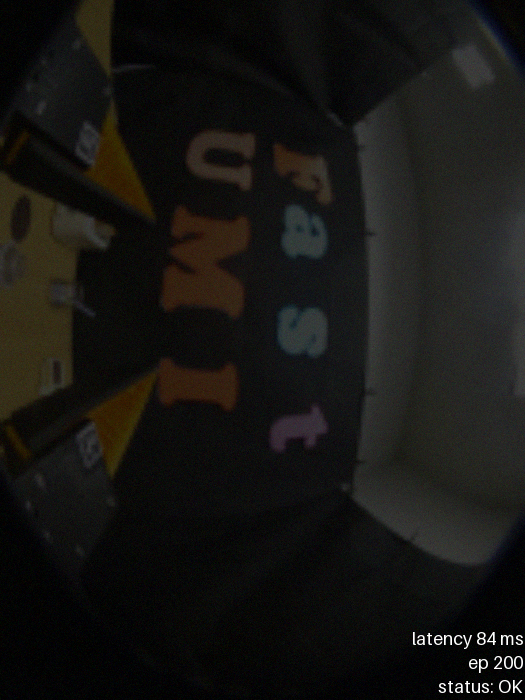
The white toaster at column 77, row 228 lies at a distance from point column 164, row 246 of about 319mm.
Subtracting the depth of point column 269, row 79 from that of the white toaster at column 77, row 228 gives -282mm.
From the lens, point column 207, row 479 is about 807mm away.
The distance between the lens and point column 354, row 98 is 751mm.
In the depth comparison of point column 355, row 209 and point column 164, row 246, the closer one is point column 164, row 246.
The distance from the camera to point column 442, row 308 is 1538mm.
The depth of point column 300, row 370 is 894mm.
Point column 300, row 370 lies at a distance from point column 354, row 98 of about 1306mm.
